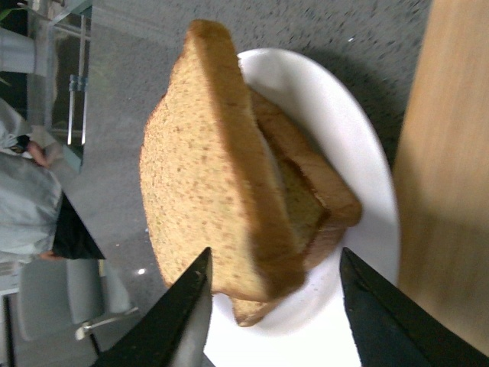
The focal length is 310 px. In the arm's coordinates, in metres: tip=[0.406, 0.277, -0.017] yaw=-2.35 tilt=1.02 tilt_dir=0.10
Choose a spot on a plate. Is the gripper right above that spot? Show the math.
Plate: at (306, 332)
Going straight down, the gripper lands at: (268, 255)
Offset right in the image: about -0.022 m (as if seen from straight overhead; perspective puts the point's pixel right of the landing spot)
Offset up in the image: about -0.044 m
Image right, in the arm's axes = (cos(yaw), sin(yaw)) = (cos(-2.35), sin(-2.35)) = (-0.703, -0.711)
Image up, in the arm's axes = (-sin(yaw), cos(yaw)) = (0.711, -0.703)
Move = offset right * image right + offset up * image up = -0.022 * (-0.703, -0.711) + (-0.044) * (0.711, -0.703) = (-0.016, 0.047) m
Goal = tip + move = (0.406, 0.277) + (-0.016, 0.047) = (0.390, 0.324) m
Length of the move = sqrt((-0.016)^2 + 0.047^2) = 0.050 m
Lined up (within 0.02 m)? 0.050 >= 0.02, so no
